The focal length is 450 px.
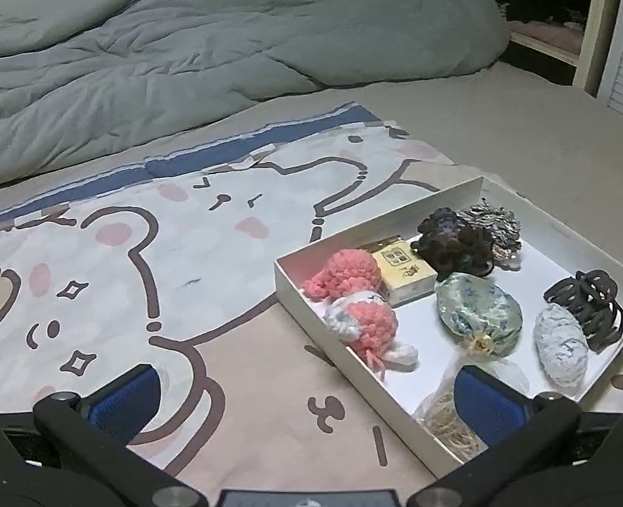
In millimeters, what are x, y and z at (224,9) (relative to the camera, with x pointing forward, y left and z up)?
(933, 204, 582)

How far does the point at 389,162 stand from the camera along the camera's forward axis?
2.078 ft

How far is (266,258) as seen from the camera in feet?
1.586

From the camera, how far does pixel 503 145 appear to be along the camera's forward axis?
75.7 cm

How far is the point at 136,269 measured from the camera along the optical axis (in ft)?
1.492

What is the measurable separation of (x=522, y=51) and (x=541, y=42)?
0.071 metres

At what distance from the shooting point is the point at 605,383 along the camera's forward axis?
13.60 inches

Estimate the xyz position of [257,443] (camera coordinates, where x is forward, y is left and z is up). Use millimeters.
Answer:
(313, 40, -143)

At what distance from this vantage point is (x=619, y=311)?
380 mm

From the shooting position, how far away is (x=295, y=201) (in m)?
0.564

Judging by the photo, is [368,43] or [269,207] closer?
[269,207]

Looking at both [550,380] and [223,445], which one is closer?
[223,445]

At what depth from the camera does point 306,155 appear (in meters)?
0.645

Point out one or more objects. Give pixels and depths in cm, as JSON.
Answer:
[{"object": "rumpled grey duvet", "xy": [165, 55], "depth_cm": 77.2}, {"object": "bear-print blanket", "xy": [68, 282], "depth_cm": 43.2}, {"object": "shallow white box", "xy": [601, 259], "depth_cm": 42.9}, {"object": "floral pouch", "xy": [478, 313], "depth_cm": 36.9}]

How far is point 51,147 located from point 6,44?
371 millimetres

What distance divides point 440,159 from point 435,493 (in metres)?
0.645

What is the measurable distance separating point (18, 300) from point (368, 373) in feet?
1.223

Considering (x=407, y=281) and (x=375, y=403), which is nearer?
(x=375, y=403)
